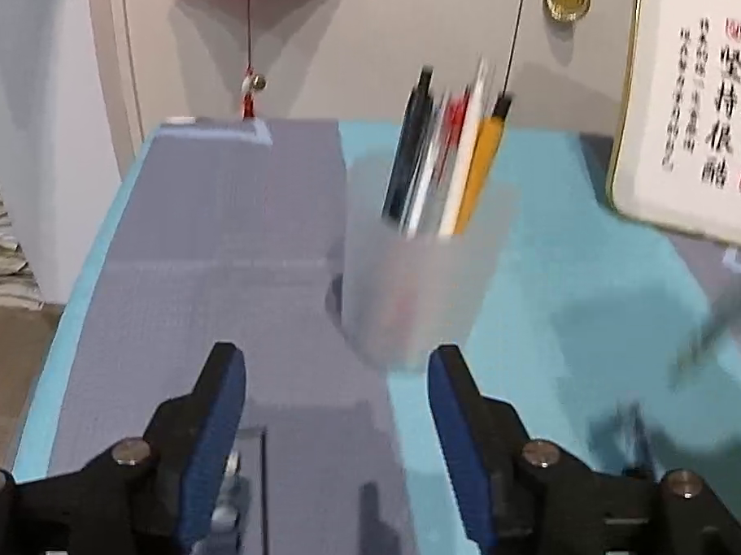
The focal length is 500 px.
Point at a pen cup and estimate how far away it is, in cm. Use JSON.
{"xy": [410, 292], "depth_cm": 21.3}
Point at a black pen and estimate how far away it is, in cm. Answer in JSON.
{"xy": [419, 102], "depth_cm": 22.7}
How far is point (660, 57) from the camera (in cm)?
32.9
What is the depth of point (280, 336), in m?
0.264
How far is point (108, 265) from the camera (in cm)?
29.4
